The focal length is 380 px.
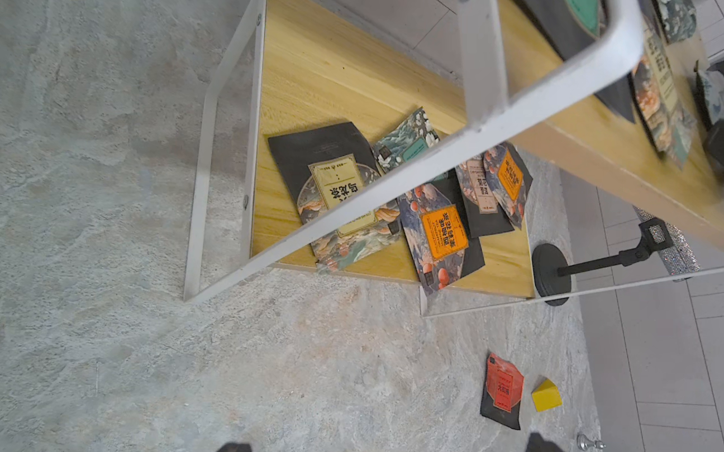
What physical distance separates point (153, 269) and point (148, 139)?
0.363 feet

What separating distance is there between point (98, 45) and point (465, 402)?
53.7cm

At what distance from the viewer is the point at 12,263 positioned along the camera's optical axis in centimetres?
28.7

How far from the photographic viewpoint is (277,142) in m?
0.239

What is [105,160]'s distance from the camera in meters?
0.336

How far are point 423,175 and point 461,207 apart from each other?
0.218 metres

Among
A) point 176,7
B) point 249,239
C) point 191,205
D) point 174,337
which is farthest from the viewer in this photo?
point 176,7

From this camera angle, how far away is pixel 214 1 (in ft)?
1.419

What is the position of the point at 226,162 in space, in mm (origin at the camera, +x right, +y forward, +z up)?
(-134, 392, 58)

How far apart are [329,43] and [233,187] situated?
17.2 cm

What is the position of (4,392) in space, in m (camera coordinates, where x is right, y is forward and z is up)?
(-0.237, 0.266, -0.105)

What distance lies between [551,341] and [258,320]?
1.686 ft

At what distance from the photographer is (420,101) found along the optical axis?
1.081ft

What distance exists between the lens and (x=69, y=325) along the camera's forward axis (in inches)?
11.55

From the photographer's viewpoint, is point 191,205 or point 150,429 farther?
point 191,205

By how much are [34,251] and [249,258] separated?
0.633ft

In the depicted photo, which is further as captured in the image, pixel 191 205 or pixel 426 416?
pixel 426 416

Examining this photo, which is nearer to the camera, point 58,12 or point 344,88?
point 344,88

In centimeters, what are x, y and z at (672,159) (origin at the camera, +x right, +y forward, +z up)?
(12.3, 13.8, 2.4)

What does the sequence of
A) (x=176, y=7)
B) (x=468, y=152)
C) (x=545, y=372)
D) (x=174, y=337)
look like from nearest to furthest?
1. (x=468, y=152)
2. (x=174, y=337)
3. (x=176, y=7)
4. (x=545, y=372)

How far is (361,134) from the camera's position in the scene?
27.6cm

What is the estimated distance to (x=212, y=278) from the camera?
35.5 centimetres

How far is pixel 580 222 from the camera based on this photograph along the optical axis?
0.786 m
